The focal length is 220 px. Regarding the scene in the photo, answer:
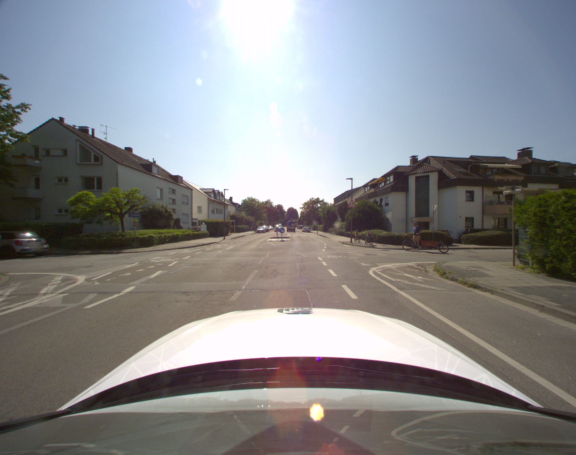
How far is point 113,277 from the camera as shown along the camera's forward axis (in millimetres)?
6644

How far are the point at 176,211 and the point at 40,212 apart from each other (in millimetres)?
12815

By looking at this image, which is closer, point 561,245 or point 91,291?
point 91,291

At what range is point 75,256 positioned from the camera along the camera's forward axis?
12.4m

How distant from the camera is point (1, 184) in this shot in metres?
18.4

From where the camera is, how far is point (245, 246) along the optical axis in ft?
53.9

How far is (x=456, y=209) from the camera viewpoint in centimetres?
2280

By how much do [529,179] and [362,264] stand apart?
92.9ft

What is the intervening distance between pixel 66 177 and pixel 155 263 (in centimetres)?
2040

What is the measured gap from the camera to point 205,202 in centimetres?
4300

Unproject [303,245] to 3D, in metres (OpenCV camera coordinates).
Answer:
(0.90, 1.44, 16.61)

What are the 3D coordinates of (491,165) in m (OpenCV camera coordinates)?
(21.22, -6.40, 22.89)

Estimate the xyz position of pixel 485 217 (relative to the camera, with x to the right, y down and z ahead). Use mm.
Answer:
(20752, -934, 23085)

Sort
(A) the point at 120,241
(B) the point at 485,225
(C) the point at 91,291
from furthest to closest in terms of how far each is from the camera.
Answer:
(B) the point at 485,225
(A) the point at 120,241
(C) the point at 91,291

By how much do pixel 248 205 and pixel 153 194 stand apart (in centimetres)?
4274

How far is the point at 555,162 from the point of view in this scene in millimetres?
24152

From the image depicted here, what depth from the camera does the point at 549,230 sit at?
6.16 metres

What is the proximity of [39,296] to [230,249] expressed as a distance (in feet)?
31.8

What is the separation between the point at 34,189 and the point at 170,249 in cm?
1754

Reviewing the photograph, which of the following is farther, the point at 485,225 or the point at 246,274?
the point at 485,225

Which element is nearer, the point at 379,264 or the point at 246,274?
the point at 246,274

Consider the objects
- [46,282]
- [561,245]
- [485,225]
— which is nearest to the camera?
[561,245]

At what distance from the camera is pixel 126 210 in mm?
18741
